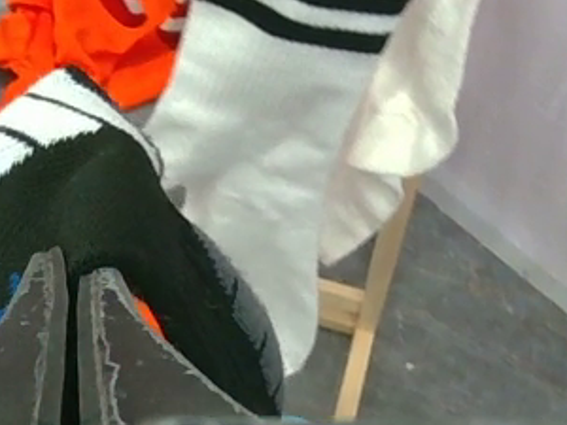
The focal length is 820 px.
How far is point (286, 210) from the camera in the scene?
1.175 feet

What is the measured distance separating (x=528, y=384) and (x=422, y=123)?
335 millimetres

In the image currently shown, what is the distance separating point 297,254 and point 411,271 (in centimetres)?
30.3

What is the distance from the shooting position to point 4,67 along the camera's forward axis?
74.9 centimetres

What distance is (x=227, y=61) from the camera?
0.299 meters

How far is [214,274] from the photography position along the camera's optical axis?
168 millimetres

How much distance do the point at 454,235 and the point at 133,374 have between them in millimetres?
623

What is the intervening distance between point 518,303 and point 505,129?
0.423ft

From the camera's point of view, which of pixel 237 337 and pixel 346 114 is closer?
pixel 237 337

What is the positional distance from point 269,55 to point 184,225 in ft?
0.471

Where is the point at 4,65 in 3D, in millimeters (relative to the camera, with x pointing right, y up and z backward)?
(-264, 141, -743)

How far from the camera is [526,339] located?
0.636 meters

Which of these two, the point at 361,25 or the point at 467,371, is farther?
the point at 467,371

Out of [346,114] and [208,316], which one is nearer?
[208,316]

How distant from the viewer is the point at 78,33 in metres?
0.763

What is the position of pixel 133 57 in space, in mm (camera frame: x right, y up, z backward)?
(-146, 151, -784)

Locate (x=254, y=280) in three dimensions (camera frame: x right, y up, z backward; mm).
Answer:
(-15, -31, -384)

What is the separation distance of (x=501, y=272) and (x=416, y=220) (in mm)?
74

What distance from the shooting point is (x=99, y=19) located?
30.67 inches

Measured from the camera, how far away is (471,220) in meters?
0.705

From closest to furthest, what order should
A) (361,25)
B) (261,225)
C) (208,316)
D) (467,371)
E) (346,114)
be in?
1. (208,316)
2. (361,25)
3. (346,114)
4. (261,225)
5. (467,371)

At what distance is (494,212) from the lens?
0.705 meters

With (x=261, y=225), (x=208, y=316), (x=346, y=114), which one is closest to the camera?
(x=208, y=316)
